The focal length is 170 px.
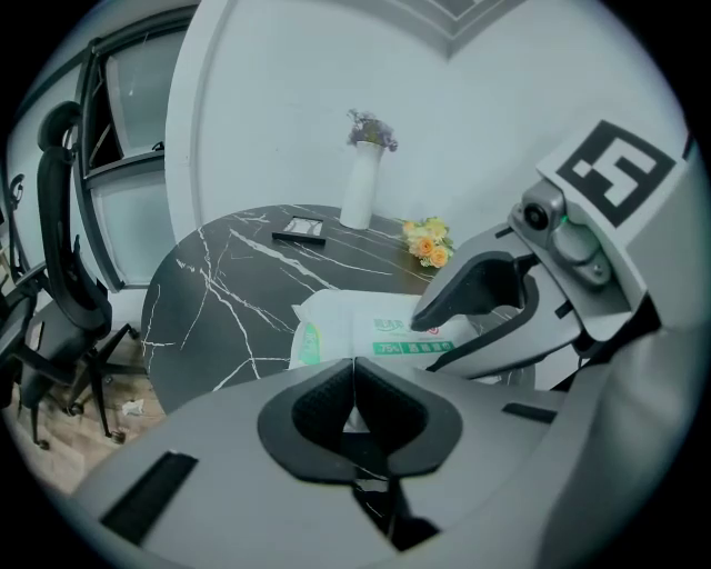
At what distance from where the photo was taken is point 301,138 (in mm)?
492

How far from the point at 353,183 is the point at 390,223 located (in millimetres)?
250

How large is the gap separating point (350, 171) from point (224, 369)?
74.3cm

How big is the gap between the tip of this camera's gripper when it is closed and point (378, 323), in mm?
39

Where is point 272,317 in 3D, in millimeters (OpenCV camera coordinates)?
(-91, 41, 174)

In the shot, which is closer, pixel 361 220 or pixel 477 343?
pixel 477 343

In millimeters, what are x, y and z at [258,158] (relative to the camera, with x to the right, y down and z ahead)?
(-350, -446, 481)

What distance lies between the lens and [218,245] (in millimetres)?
267

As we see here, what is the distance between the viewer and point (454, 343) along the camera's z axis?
0.464 feet

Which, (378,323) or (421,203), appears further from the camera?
(421,203)

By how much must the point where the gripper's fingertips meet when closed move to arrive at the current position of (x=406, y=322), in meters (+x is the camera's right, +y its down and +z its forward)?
(0.039, -0.014, 0.038)

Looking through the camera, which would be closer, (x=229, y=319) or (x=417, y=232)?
(x=229, y=319)

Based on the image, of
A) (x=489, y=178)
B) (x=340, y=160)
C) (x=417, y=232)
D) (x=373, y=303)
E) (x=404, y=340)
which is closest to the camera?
(x=404, y=340)

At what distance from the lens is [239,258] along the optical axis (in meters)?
0.249

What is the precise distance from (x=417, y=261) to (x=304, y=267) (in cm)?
26.3

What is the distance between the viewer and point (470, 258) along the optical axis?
0.114 m

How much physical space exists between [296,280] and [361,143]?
0.398m

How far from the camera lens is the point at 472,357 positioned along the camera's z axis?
0.082 meters

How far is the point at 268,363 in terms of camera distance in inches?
5.15

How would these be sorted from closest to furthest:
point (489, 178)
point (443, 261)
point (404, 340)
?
point (404, 340) < point (443, 261) < point (489, 178)

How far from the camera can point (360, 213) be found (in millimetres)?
465

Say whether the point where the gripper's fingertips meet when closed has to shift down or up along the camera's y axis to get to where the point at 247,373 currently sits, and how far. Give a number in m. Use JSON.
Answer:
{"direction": "down", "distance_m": 0.027}

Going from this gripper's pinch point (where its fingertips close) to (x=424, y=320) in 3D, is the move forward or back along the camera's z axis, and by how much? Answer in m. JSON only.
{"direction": "forward", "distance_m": 0.023}

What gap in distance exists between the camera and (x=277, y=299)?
19.7 centimetres

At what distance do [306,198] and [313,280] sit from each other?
53.4cm

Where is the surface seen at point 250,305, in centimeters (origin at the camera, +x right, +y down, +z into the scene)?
(-12.3, 2.9, 17.9)

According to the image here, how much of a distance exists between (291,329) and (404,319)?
0.116m
